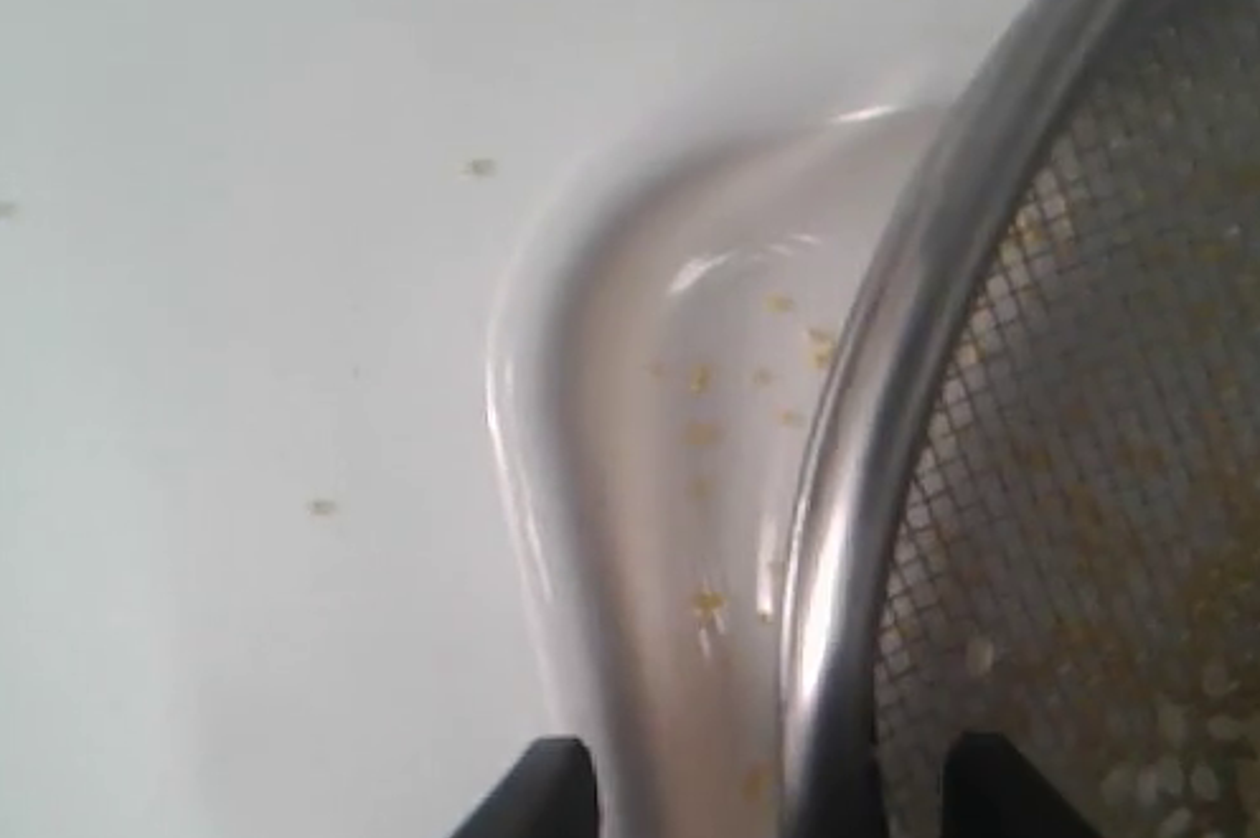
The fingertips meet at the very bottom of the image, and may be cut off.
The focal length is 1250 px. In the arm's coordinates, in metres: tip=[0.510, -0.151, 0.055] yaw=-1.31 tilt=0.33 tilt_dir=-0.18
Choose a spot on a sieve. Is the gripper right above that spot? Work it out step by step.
Sieve: pixel (1205, 333)
Spot straight below the gripper: (771, 827)
Error right in the image: about 0.048 m
Error up in the image: about 0.048 m
Image right, in the arm's axes = (cos(yaw), sin(yaw)) = (cos(-1.31), sin(-1.31)) = (0.258, -0.966)
Image up, in the arm's axes = (-sin(yaw), cos(yaw)) = (0.966, 0.258)
Move = error right * image right + error up * image up = 0.048 * (0.258, -0.966) + 0.048 * (0.966, 0.258) = (0.059, -0.034) m
Target = tip + move = (0.510, -0.151) + (0.059, -0.034) = (0.569, -0.185) m
Distance to move = sqrt(0.059^2 + (-0.034)^2) = 0.068 m
Lined up (within 0.02 m)? 0.068 >= 0.02, so no
